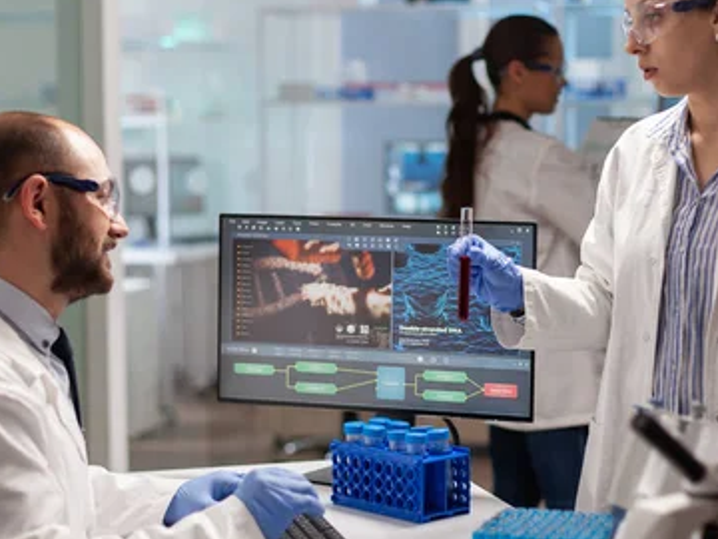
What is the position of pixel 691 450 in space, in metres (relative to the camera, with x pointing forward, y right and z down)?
(1.32, 0.33, 0.18)

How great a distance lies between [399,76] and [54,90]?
16.6 ft

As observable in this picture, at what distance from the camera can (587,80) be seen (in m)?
5.91

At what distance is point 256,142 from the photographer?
6.50 m

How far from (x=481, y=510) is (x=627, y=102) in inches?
152

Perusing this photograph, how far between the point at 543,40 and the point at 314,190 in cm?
471

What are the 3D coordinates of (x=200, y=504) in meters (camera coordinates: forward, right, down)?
(2.00, -0.24, 0.35)

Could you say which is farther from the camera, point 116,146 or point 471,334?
point 116,146

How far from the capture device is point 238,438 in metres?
5.74

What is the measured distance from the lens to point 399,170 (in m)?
7.34

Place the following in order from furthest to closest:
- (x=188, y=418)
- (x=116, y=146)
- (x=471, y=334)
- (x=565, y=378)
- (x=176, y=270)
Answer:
(x=176, y=270) → (x=188, y=418) → (x=116, y=146) → (x=565, y=378) → (x=471, y=334)

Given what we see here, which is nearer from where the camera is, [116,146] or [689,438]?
[689,438]

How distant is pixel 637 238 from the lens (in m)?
2.05

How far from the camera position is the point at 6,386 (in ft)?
5.36

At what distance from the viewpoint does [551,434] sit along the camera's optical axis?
10.7ft

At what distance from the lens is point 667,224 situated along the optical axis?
2020 mm

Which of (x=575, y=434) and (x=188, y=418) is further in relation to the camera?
(x=188, y=418)

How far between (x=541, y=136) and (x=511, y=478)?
35.0 inches

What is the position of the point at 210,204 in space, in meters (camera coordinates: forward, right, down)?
(6.73, -0.74, -0.33)

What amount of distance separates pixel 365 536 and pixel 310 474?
1.26 feet

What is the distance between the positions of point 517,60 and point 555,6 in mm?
2726

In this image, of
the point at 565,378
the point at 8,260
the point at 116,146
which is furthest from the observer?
the point at 116,146

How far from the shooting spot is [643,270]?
6.66ft
